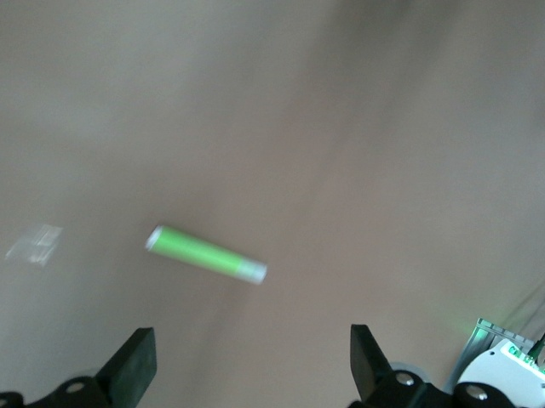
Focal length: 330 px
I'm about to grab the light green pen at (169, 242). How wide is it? About 2.5 centimeters.
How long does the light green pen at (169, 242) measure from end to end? About 13.6 centimeters.
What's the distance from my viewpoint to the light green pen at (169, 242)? About 33.3 centimeters.
